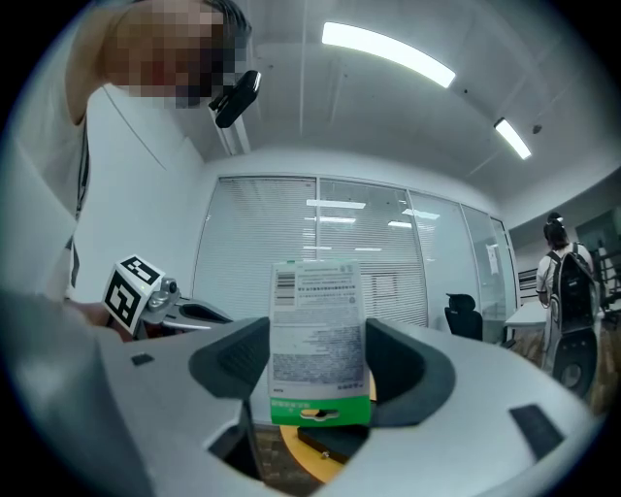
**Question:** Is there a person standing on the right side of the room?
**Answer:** Yes, a person is standing on the right side of the room.

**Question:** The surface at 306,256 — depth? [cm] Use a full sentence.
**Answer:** From the lens, the surface at 306,256 is about 121.7 cm away.

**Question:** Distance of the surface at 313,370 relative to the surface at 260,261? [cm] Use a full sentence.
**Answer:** Measured in 3D, the distance from the surface at 260,261 to the surface at 313,370 is 117.6 cm.

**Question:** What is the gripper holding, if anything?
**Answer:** The gripper is holding a white and green package with printed text on it.

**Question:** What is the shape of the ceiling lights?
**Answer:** The ceiling lights are long and rectangular, although the lens makes them appear slightly curved.

